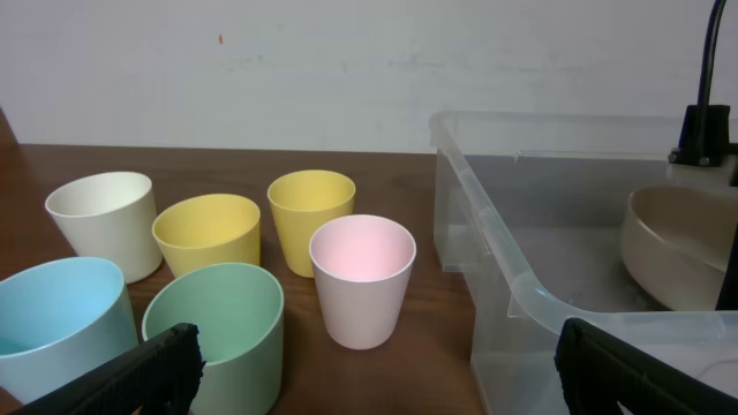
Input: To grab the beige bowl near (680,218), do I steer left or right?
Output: right
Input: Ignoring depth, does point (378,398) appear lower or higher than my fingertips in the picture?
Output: lower
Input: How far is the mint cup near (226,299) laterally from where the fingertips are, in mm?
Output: left by 98mm
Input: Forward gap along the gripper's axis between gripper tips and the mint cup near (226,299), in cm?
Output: 12.9cm
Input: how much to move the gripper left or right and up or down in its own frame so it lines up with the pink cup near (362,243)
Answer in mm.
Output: left by 7mm, down by 87mm
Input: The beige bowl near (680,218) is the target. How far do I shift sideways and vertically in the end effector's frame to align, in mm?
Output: right by 274mm, down by 80mm
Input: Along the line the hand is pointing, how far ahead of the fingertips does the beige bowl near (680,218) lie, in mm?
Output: 221mm
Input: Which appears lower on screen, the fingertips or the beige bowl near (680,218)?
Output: the fingertips
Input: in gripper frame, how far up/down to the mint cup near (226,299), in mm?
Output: down by 94mm
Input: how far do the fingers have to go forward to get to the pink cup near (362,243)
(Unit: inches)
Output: 7.5in
